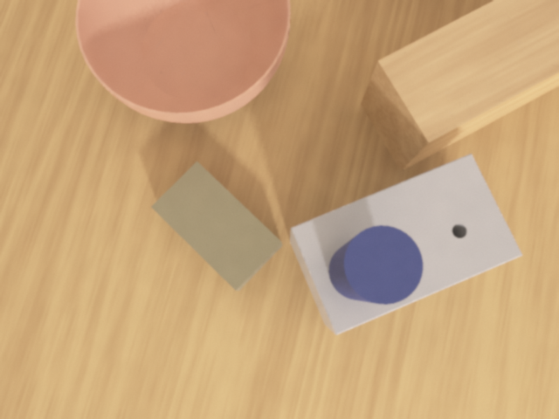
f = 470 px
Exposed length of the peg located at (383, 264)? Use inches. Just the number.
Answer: 2.2
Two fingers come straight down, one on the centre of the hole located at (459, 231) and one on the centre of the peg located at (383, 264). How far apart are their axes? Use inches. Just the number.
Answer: 1.9
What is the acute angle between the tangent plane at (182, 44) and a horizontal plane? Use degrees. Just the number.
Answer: 0
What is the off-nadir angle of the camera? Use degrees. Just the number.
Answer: 10
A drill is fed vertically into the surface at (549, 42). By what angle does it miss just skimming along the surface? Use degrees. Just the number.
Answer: 90
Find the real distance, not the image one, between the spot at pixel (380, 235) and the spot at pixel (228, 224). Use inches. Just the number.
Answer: 4.5
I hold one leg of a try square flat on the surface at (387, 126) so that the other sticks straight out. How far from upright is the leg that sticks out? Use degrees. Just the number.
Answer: 90
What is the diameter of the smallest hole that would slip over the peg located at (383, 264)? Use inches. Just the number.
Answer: 1.0
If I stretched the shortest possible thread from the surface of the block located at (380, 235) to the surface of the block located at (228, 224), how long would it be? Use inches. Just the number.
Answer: 0.2
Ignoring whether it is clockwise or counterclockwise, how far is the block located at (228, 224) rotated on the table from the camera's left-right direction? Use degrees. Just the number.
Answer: 44
